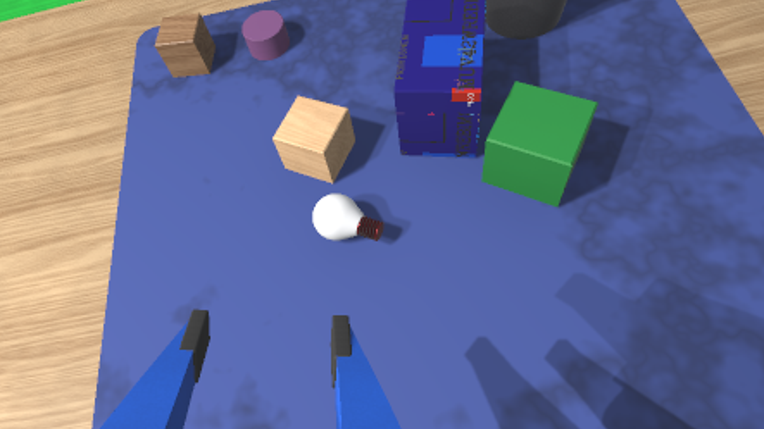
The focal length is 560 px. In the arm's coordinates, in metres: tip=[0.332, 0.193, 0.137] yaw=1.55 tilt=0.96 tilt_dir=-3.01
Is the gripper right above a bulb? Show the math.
Bulb: at (344, 219)
Spot straight below the gripper: (341, 411)
Offset right in the image ≈ 0.005 m
Offset up in the image ≈ 0.097 m
Image right, in the arm's axes = (cos(yaw), sin(yaw)) = (cos(1.55), sin(1.55)) = (0.021, 1.000)
Image up, in the arm's axes = (-sin(yaw), cos(yaw)) = (-1.000, 0.021)
Move = offset right × image right + offset up × image up = 0.005 × (0.021, 1.000) + 0.097 × (-1.000, 0.021) = (-0.097, 0.007) m
Goal = tip + move = (0.332, 0.193) + (-0.097, 0.007) = (0.235, 0.200) m
Distance to move = √((-0.097)² + 0.007²) = 0.097 m
Lined up (within 0.02 m)? 0.097 ≥ 0.02, so no
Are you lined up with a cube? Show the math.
Cube: at (314, 138)
Spot straight below the gripper: (341, 411)
Offset right in the image ≈ -0.011 m
Offset up in the image ≈ 0.147 m
Image right, in the arm's axes = (cos(yaw), sin(yaw)) = (cos(1.55), sin(1.55)) = (0.021, 1.000)
Image up, in the arm's axes = (-sin(yaw), cos(yaw)) = (-1.000, 0.021)
Move = offset right × image right + offset up × image up = -0.011 × (0.021, 1.000) + 0.147 × (-1.000, 0.021) = (-0.147, -0.008) m
Goal = tip + move = (0.332, 0.193) + (-0.147, -0.008) = (0.185, 0.185) m
Distance to move = √((-0.147)² + (-0.008)²) = 0.147 m
Lined up (within 0.02 m)? 0.147 ≥ 0.02, so no
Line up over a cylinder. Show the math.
Cylinder: at (266, 35)
Spot straight below the gripper: (341, 411)
Offset right in the image ≈ -0.051 m
Offset up in the image ≈ 0.255 m
Image right, in the arm's axes = (cos(yaw), sin(yaw)) = (cos(1.55), sin(1.55)) = (0.021, 1.000)
Image up, in the arm's axes = (-sin(yaw), cos(yaw)) = (-1.000, 0.021)
Move = offset right × image right + offset up × image up = -0.051 × (0.021, 1.000) + 0.255 × (-1.000, 0.021) = (-0.256, -0.046) m
Goal = tip + move = (0.332, 0.193) + (-0.256, -0.046) = (0.076, 0.147) m
Distance to move = √((-0.256)² + (-0.046)²) = 0.260 m
Lined up before moving (within 0.02 m)? 0.260 ≥ 0.02, so no
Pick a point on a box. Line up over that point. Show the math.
Box: at (440, 76)
Spot straight below the gripper: (341, 411)
Offset right in the image ≈ 0.064 m
Offset up in the image ≈ 0.159 m
Image right, in the arm's axes = (cos(yaw), sin(yaw)) = (cos(1.55), sin(1.55)) = (0.021, 1.000)
Image up, in the arm's axes = (-sin(yaw), cos(yaw)) = (-1.000, 0.021)
Move = offset right × image right + offset up × image up = 0.064 × (0.021, 1.000) + 0.159 × (-1.000, 0.021) = (-0.158, 0.067) m
Goal = tip + move = (0.332, 0.193) + (-0.158, 0.067) = (0.174, 0.260) m
Distance to move = √((-0.158)² + 0.067²) = 0.172 m
Lined up before moving (within 0.02 m)? 0.172 ≥ 0.02, so no
